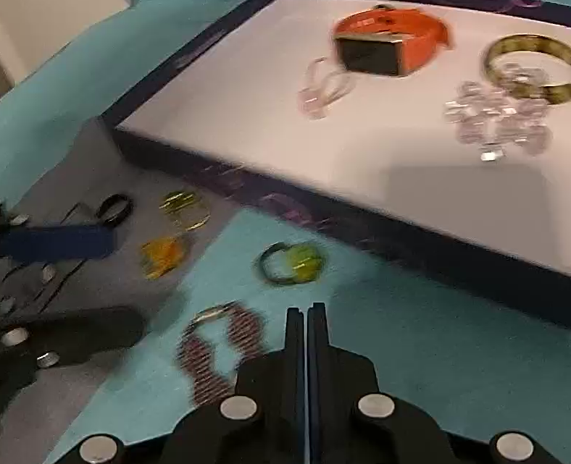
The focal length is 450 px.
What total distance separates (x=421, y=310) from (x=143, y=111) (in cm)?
20.7

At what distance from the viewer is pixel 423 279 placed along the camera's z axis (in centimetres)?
15.9

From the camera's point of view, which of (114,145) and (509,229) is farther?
(114,145)

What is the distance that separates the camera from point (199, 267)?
19.4cm

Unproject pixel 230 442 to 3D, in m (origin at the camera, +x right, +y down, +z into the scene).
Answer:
(-0.010, 0.037, 0.072)

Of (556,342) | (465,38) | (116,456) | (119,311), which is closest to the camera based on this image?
(116,456)

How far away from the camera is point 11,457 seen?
15.2cm

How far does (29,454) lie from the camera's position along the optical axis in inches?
5.96

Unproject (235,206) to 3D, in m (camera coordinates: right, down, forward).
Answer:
(-0.024, -0.012, 0.211)

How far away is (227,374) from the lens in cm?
15.8

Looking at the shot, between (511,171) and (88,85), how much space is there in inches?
13.90

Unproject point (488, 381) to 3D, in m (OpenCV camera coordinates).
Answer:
(0.065, 0.049, 0.128)

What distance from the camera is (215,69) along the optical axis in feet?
0.948

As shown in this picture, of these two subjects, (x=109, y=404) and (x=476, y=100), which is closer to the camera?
(x=109, y=404)

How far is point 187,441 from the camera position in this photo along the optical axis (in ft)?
0.226

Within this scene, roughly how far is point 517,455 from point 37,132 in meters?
0.393

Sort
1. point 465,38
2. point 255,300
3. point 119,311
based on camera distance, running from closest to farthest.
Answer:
point 119,311 < point 255,300 < point 465,38

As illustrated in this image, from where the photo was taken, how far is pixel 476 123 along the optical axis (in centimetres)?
19.7

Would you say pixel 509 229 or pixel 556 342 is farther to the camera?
pixel 509 229

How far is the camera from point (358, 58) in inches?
9.47

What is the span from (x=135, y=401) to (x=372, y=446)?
0.384 feet

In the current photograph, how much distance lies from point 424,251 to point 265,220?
0.079 meters

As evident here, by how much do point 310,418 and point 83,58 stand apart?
46.0 centimetres
